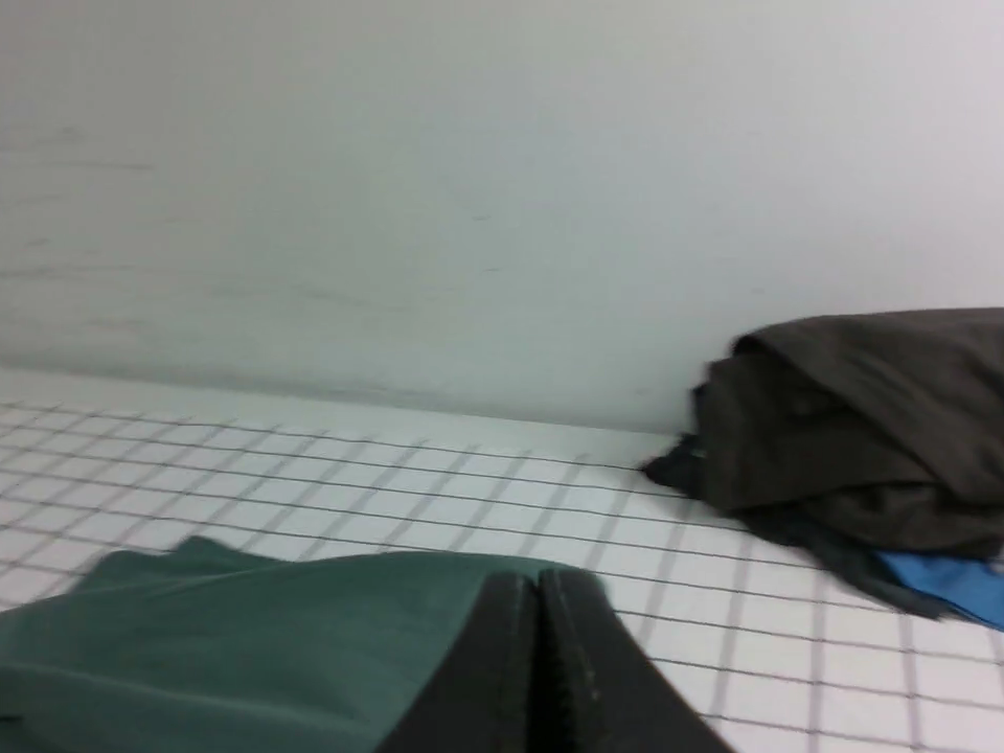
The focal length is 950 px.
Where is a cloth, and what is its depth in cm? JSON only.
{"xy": [950, 427], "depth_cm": 60.8}
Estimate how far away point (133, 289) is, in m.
0.994
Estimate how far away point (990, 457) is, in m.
0.600
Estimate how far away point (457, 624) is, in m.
0.476
